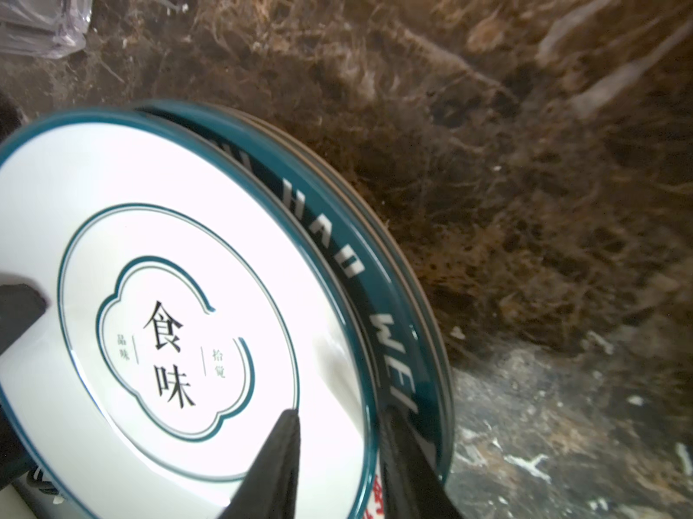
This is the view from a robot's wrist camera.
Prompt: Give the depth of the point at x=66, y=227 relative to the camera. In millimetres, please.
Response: Maybe 124mm.

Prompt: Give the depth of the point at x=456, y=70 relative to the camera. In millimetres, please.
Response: Maybe 83mm.

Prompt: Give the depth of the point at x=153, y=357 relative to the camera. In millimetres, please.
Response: Maybe 140mm.

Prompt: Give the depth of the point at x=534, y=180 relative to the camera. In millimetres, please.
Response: Maybe 83mm.

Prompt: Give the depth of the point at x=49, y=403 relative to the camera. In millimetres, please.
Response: Maybe 157mm.

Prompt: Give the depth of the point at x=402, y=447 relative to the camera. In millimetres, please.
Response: Maybe 74mm.

